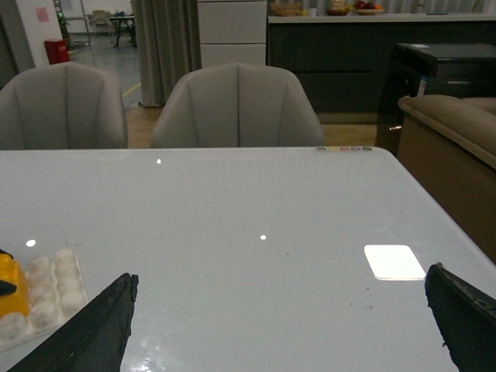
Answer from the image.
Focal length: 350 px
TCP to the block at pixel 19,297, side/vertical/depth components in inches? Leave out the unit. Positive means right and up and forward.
(-10.0, -8.8, 8.2)
